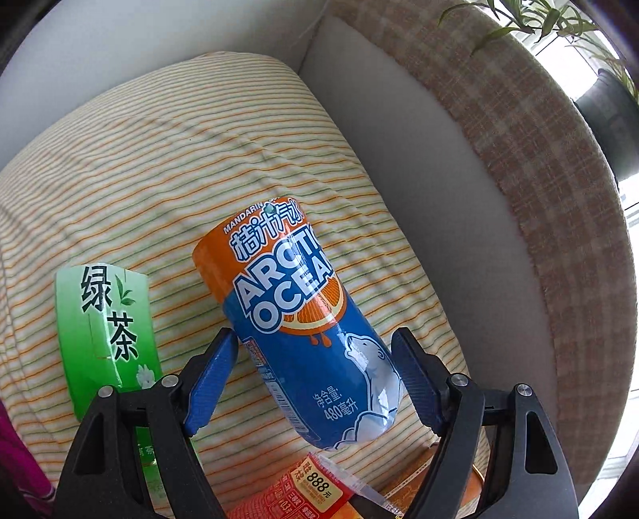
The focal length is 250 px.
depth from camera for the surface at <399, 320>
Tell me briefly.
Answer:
In this image, the depth of the surface at <399, 320> is roughly 17.2 centimetres.
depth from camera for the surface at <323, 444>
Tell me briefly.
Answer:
In this image, the depth of the surface at <323, 444> is roughly 9.2 centimetres.
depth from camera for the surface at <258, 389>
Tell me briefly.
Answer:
In this image, the depth of the surface at <258, 389> is roughly 13.2 centimetres.
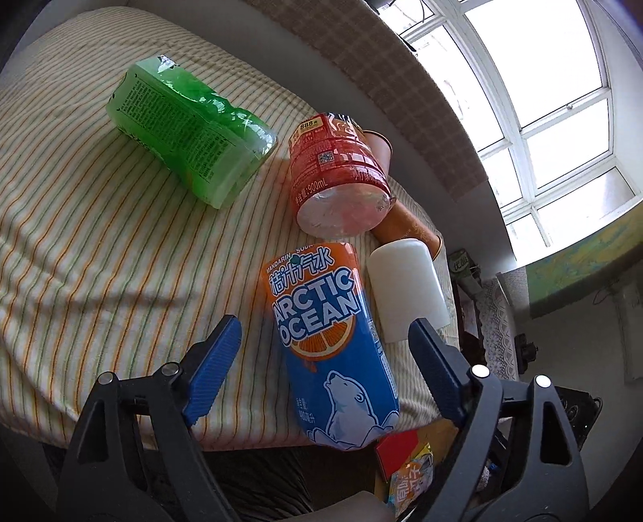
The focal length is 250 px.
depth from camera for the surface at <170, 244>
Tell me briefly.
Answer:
In this image, the depth of the surface at <170, 244> is roughly 13.1 centimetres.
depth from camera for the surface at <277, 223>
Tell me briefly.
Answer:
In this image, the depth of the surface at <277, 223> is roughly 20.5 centimetres.
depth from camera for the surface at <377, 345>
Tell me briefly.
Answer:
In this image, the depth of the surface at <377, 345> is roughly 13.4 centimetres.
